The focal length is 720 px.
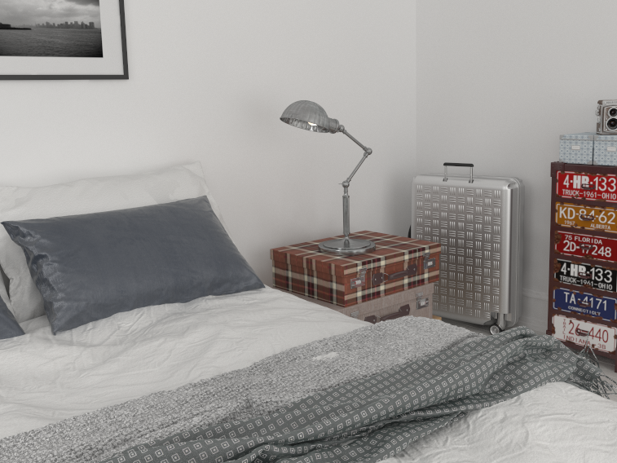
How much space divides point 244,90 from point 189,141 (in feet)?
1.28

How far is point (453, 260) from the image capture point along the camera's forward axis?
3.88 metres

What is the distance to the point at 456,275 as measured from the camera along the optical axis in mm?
3885

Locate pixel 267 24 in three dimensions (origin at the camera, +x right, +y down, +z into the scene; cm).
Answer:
(-20, -102, 352)

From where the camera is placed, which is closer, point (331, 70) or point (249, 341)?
point (249, 341)

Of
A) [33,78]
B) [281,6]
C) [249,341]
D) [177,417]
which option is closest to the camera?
[177,417]

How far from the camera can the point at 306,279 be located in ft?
10.8

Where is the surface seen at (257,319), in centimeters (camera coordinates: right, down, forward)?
(-16, 28, 233)

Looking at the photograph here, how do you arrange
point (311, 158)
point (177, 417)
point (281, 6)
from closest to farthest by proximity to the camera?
point (177, 417), point (281, 6), point (311, 158)

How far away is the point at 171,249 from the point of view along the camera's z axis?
2.60m

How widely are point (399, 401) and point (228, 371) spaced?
56cm

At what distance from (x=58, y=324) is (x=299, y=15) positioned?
6.84 ft

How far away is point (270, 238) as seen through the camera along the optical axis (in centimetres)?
370

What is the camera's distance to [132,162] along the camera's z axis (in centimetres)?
315

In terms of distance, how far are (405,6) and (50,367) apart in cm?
297

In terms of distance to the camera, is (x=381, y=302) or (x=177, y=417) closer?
(x=177, y=417)

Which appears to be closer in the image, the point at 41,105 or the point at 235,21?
the point at 41,105

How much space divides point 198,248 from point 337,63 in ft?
5.35

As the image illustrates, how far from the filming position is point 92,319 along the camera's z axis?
7.77 ft

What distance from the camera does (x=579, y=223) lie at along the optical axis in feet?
10.9

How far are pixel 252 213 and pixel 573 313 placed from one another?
1.61 metres

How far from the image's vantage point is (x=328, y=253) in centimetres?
330

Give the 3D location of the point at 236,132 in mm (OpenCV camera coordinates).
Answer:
(-347, -479, 3485)
